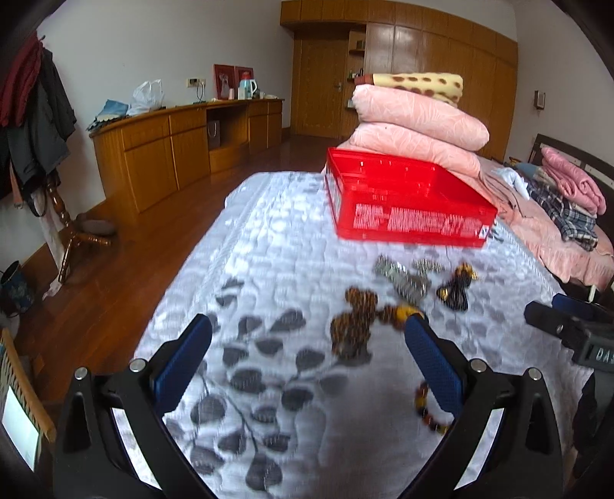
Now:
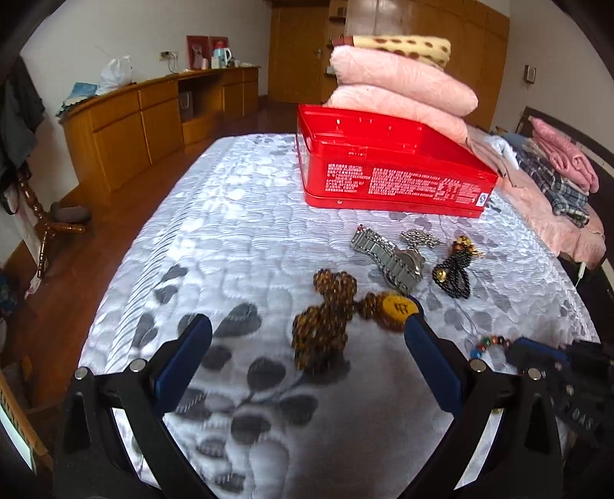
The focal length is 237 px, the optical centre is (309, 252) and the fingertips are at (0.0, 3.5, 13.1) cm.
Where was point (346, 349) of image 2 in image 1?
[369, 343]
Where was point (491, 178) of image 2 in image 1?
[491, 213]
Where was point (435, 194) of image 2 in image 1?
[442, 229]
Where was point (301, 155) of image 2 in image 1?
[331, 194]
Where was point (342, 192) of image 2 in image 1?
[366, 228]
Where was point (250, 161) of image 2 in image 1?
[287, 197]
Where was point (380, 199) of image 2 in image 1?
[397, 234]
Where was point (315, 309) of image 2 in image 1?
[347, 315]
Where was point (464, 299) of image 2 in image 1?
[463, 312]
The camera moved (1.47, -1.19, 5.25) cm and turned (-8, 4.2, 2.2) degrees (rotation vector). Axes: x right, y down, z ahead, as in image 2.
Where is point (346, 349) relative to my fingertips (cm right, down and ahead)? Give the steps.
Same point in image 1: (369, 343)
Lens distortion: small
Corrected for the turn = (369, 343) rotated by (8, -4.2, -2.2) degrees = (351, 304)
Disparity in y = 304 - 349 = -45 px
Pixels from centre = 304 - 252 = 52 px
Depth = (focal length * move down - pixels from centre * move ahead) / disparity = (237 * (-1.19) - 52 * 5.25) / (-45) = (-282.03 - 273) / (-45) = -555.03 / (-45) = 12.3 cm
Right of the camera ≈ 2.1 cm
Down from the camera ≈ 5.4 cm
From the fingertips = (right, down, depth) - fingertips = (2.1, 5.4, 12.3) - (0.0, 3.5, 13.1) = (2.1, 1.9, -0.8) cm
Between the fingers? maybe
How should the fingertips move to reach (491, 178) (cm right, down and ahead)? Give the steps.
Same point in image 1: (491, 213)
Lens distortion: large, but it mostly cancels out here
Corrected for the turn = (491, 213) rotated by (8, -4.2, -2.2) degrees = (468, 174)
Disparity in x = 468 - 491 = -23 px
Pixels from centre = 468 - 309 = 159 px
Depth = (focal length * move right - pixels from centre * move ahead) / disparity = (237 * 1.47 - 159 * 5.25) / (-23) = (348.39 - 834.75) / (-23) = -486.36 / (-23) = 21.1 cm
Right of the camera ≈ 21.9 cm
Down from the camera ≈ -9.0 cm
From the fingertips = (right, down, depth) - fingertips = (21.9, -9.0, 21.1) - (0.0, 3.5, 13.1) = (21.9, -12.5, 8.0) cm
Between the fingers? no
